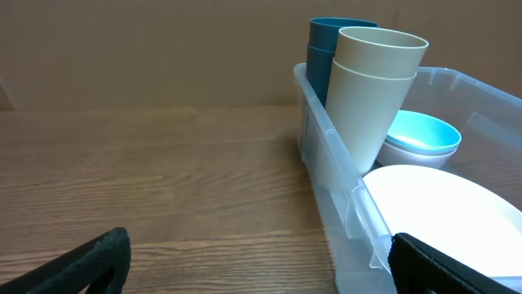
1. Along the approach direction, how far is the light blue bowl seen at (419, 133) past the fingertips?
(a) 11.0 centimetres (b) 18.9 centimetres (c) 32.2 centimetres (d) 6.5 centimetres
c
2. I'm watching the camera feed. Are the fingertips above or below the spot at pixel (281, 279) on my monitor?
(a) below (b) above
b
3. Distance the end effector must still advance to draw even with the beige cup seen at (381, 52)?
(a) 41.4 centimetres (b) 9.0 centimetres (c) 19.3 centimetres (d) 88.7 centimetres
c
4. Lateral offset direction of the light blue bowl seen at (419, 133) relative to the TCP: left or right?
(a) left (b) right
b
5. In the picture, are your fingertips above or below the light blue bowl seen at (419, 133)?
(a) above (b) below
b
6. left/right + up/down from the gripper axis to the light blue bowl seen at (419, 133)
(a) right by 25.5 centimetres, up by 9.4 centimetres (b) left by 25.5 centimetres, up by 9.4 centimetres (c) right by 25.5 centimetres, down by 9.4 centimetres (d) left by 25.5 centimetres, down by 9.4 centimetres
c
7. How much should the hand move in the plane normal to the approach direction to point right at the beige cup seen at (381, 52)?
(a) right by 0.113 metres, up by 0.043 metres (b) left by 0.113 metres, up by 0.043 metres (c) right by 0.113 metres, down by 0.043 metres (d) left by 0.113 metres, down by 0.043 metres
a
